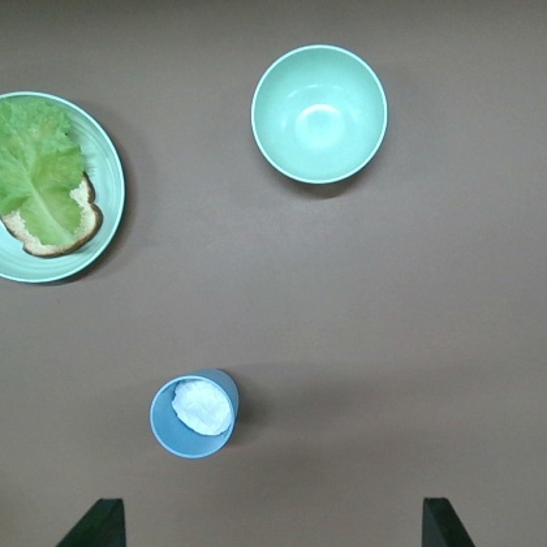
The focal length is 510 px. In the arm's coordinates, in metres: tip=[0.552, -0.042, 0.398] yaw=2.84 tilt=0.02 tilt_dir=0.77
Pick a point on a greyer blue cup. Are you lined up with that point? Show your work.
Greyer blue cup: pixel (175, 435)
Where the gripper would land: (301, 336)
Offset right in the image ≈ -0.127 m
Offset up in the image ≈ -0.088 m
Image right, in the arm's axes = (cos(yaw), sin(yaw)) = (cos(2.84), sin(2.84)) = (-0.955, 0.297)
Image up, in the arm's axes = (-sin(yaw), cos(yaw)) = (-0.297, -0.955)
Move = offset right × image right + offset up × image up = -0.127 × (-0.955, 0.297) + (-0.088) × (-0.297, -0.955) = (0.147, 0.046) m
New position = tip + move = (0.552, -0.042) + (0.147, 0.046) = (0.699, 0.004) m
Distance to move = √(0.147² + 0.046²) = 0.154 m
Lined up (within 0.02 m)? 0.154 ≥ 0.02, so no
